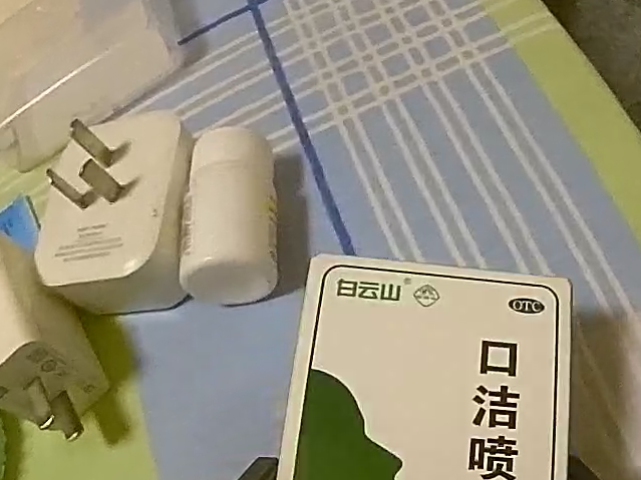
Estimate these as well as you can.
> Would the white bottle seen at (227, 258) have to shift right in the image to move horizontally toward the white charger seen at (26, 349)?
No.
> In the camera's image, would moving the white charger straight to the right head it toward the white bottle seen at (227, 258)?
Yes.
